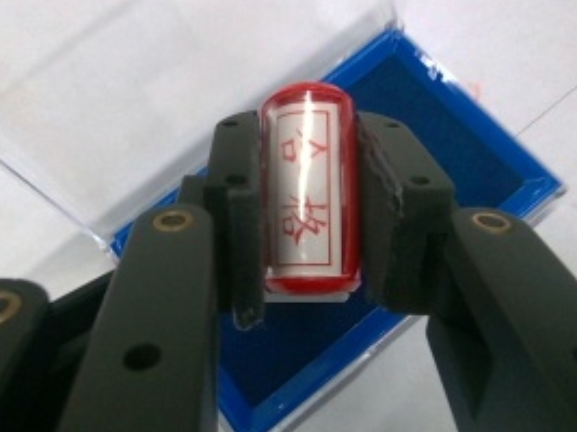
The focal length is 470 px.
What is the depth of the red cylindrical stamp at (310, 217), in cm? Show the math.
Real size ≈ 4.7 cm
Edge pixels: (306, 82), (313, 292)
Size in the image = √((313 − 306)² + (292 − 82)²) = 210 px
Distance from the camera = focal length × real size / size in the image = 470 × 4.7 / 210 = 10.5 cm
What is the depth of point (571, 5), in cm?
18.9
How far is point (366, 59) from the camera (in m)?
0.173
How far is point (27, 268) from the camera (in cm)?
18.1
